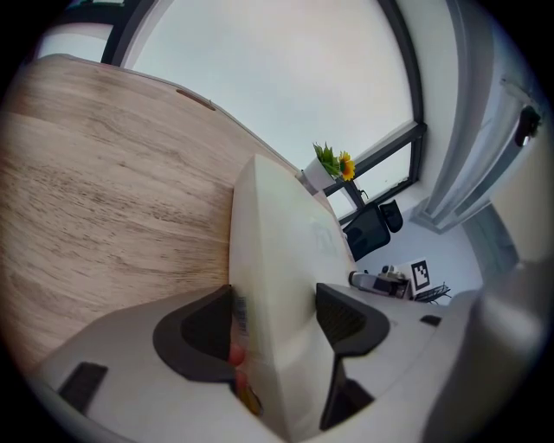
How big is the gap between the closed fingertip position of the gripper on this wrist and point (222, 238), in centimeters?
8.1

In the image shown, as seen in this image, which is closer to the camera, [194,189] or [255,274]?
[255,274]

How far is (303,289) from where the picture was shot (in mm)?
92

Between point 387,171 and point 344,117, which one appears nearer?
point 344,117

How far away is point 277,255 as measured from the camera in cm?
9.1

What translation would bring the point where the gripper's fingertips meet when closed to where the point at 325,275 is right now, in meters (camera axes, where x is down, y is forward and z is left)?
(-0.001, 0.004, -0.039)

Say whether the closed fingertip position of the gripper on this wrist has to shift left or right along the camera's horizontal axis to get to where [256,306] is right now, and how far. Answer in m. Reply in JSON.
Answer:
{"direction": "left", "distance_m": 0.019}

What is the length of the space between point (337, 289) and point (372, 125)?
1182 mm

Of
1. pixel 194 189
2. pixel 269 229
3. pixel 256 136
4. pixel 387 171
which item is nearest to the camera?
pixel 269 229

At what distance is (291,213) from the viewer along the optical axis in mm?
118

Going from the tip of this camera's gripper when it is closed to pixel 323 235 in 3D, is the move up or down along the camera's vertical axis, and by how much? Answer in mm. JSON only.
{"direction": "up", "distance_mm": 37}

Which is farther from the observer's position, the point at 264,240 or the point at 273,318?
the point at 264,240

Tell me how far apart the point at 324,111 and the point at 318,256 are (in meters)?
0.896

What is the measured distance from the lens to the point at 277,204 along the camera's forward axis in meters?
0.113

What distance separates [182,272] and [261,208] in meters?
0.087

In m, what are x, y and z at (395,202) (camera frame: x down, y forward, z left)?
(-0.158, 0.914, -1.057)

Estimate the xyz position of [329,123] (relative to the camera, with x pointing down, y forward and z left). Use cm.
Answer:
(-62.9, 69.3, -34.7)

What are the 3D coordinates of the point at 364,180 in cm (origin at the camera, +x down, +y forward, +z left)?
(-41.4, 115.7, -91.4)

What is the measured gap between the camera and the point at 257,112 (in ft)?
1.964

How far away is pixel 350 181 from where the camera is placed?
1086mm

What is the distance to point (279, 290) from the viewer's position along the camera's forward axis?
7.8 centimetres

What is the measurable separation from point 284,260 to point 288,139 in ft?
2.888

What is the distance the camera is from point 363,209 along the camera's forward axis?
3.317 ft

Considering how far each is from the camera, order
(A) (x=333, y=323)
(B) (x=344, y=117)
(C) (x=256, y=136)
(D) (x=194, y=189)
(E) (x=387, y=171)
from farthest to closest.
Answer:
(E) (x=387, y=171) > (B) (x=344, y=117) > (C) (x=256, y=136) > (D) (x=194, y=189) > (A) (x=333, y=323)

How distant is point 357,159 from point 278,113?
0.760m

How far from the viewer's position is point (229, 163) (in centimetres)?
21.5

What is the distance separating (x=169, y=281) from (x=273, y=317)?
0.283ft
